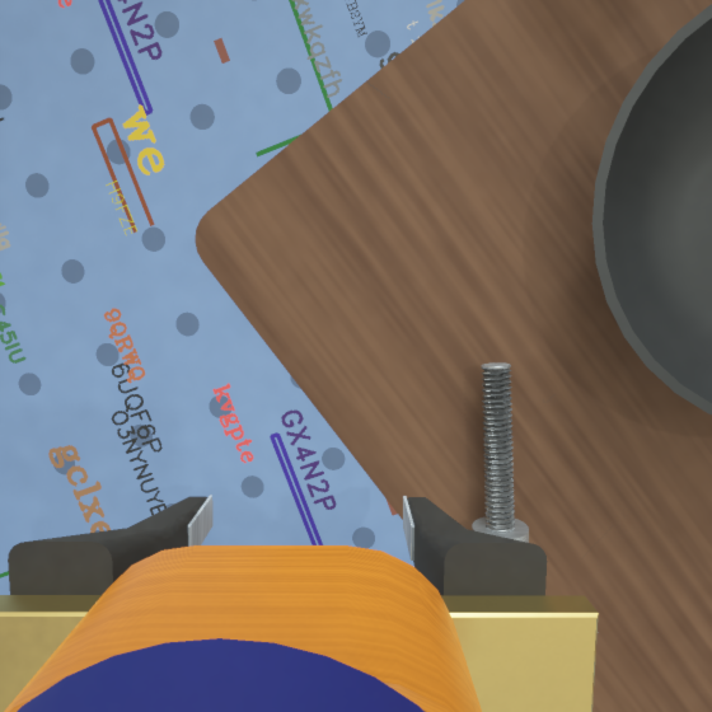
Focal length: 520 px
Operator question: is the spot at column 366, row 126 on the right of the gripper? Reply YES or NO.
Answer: YES
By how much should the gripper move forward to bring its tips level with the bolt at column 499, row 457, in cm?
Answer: about 2.2 cm
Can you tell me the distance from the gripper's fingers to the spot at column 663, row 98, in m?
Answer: about 0.163 m
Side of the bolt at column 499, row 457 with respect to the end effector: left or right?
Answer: right
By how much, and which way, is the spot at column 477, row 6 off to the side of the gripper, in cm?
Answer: right: 5.4 cm
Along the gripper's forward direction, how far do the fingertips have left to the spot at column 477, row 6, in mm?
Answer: about 35 mm
